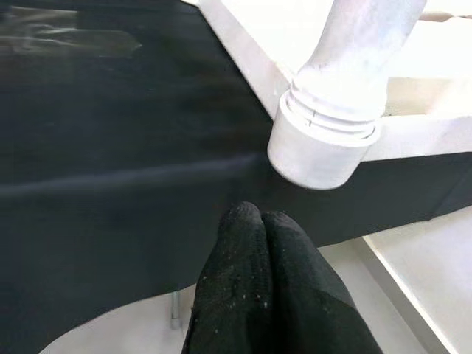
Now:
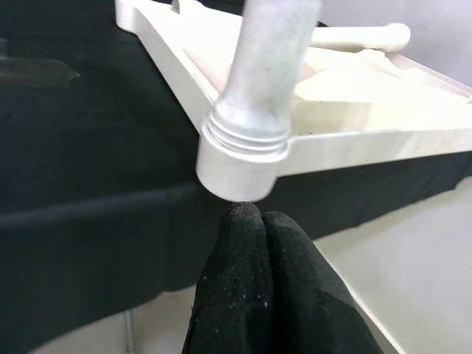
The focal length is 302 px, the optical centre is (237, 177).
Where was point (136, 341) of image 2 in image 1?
[183, 309]
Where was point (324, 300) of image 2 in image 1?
on the gripper
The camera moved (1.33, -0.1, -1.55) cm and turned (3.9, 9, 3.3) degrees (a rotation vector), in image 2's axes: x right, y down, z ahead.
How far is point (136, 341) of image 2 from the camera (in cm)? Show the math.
Same point in image 1: (183, 309)
Lens distortion: small
Without the rotation = (183, 309) rotated by (-3.9, -9, -3.3) degrees = (138, 345)
Parallax in y = 345 - 341 = 4 px, too small to triangulate
Depth ≈ 80.3 cm
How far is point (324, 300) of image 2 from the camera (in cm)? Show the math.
Same point in image 1: it moves with the camera, so can't triangulate
Depth ≈ 6.0 cm
